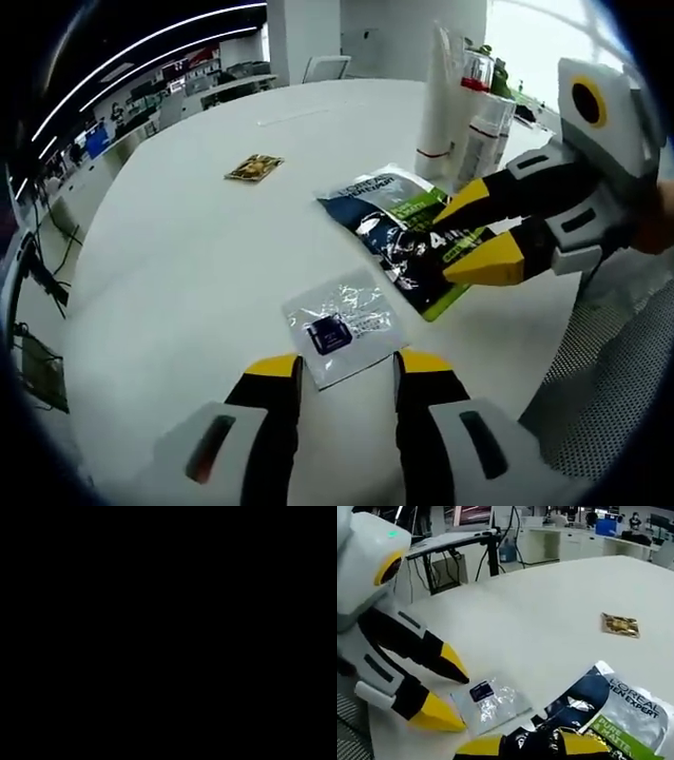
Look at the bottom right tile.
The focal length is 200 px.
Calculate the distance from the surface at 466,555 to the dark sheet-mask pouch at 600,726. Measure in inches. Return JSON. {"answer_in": 79.0}
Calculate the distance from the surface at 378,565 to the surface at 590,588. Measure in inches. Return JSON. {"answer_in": 17.4}
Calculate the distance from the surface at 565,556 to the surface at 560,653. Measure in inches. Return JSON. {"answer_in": 113.8}
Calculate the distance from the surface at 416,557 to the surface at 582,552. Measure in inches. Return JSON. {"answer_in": 100.7}
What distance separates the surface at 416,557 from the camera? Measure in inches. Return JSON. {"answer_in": 17.2}
